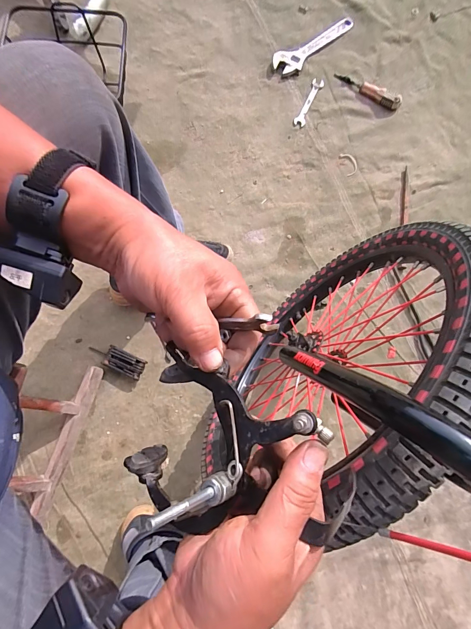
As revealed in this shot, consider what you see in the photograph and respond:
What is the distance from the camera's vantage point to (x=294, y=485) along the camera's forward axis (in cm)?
17.6

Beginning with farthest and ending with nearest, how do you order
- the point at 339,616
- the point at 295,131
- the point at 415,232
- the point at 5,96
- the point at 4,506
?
the point at 295,131 > the point at 339,616 > the point at 415,232 > the point at 4,506 > the point at 5,96

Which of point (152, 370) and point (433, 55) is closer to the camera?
point (152, 370)

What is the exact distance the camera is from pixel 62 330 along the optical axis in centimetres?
72.4

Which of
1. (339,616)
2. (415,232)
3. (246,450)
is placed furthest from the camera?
(339,616)

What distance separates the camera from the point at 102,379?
70.4cm

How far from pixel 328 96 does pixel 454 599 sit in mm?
1142

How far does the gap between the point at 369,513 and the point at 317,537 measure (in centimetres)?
10.2

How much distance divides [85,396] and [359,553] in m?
0.643

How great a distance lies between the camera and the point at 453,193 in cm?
81.6

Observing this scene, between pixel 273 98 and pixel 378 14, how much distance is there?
1.159 ft

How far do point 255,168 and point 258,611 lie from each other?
0.820m

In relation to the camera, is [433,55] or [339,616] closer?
[339,616]

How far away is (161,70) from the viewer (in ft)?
2.792

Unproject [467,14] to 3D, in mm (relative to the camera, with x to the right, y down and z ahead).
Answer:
(617, -800, 886)

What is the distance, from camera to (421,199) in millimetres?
814

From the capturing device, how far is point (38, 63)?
0.902 ft

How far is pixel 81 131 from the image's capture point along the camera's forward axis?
0.953 ft

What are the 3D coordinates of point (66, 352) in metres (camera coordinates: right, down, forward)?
(-0.364, 0.082, 0.715)

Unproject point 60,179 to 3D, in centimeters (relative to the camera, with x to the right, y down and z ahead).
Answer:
(-12.1, -9.4, 23.1)

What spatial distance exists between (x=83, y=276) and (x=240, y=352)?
0.627m

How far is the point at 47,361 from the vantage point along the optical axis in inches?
27.85

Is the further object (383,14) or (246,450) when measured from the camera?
(383,14)
